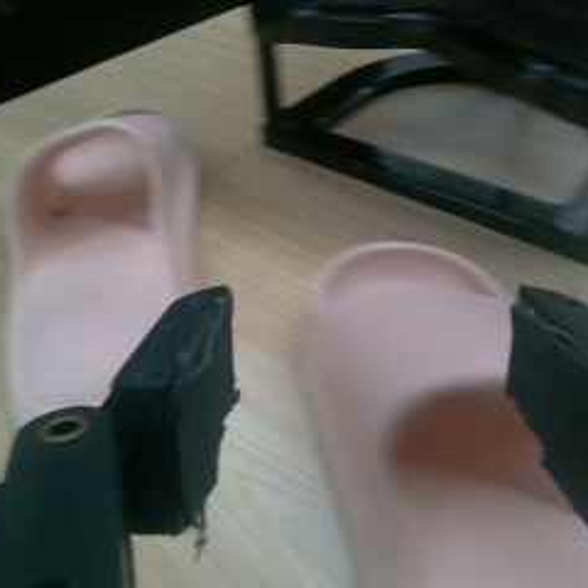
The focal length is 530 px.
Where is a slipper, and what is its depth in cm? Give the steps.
Pixel: (106, 189)
Edges: (12, 265), (189, 269)
Size in the image = sqrt((189 - 12)**2 + (269 - 265)**2) = 177 px
Real size ~ 10.9 cm
Distance = focal length * real size / size in the image = 530 * 10.9 / 177 = 32.6 cm
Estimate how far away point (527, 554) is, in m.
0.20
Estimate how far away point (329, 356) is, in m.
0.23
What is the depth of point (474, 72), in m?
0.28
